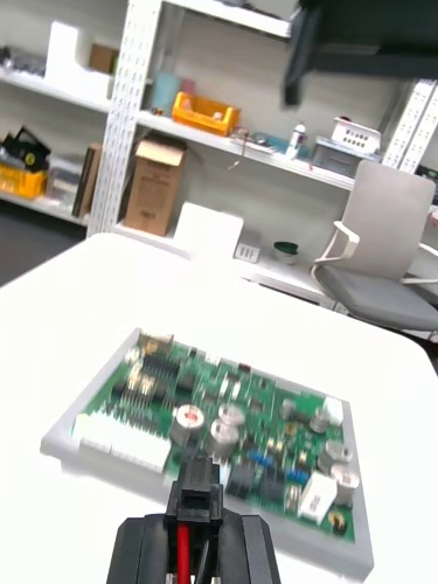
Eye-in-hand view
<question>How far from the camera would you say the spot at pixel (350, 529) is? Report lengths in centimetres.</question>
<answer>Approx. 25.8 cm.</answer>
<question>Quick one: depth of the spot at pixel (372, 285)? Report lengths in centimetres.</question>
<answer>Approx. 217.0 cm.</answer>
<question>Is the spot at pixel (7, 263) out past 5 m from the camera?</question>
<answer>No.</answer>
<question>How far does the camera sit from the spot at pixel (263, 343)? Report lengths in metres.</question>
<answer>Approx. 0.778 m.</answer>
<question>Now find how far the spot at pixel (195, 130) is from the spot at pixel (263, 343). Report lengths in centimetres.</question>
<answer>Approx. 192.7 cm.</answer>
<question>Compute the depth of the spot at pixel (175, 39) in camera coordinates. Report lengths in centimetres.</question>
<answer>Approx. 280.9 cm.</answer>
